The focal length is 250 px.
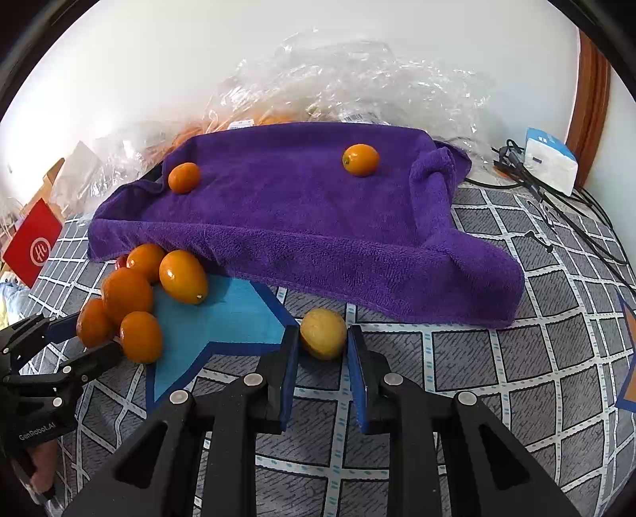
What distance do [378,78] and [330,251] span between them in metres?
0.313

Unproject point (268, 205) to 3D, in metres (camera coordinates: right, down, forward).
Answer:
(-0.047, -0.055, 0.201)

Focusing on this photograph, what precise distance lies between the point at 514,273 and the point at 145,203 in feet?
1.163

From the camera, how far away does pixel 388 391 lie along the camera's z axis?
7.0 centimetres

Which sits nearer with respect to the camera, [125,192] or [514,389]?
[514,389]

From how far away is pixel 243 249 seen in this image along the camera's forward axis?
135mm

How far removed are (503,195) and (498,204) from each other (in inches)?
0.86

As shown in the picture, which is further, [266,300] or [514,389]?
[266,300]

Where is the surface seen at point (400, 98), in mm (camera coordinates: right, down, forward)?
(109, -245, 273)

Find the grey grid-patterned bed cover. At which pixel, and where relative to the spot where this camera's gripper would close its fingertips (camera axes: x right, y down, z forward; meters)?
(516, 378), offset (0.104, 0.022, -0.036)

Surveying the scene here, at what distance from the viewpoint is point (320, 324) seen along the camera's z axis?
0.109m

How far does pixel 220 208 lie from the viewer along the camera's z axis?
0.678 ft

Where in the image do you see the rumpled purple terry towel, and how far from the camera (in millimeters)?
(302, 223), 180 millimeters

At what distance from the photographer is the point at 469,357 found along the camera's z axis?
108 mm

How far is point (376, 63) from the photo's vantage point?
262 mm

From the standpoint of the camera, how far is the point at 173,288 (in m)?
0.134

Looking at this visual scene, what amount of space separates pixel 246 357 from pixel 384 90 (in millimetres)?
358

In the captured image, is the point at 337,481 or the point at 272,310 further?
the point at 272,310

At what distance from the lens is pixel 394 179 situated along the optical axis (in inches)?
8.33
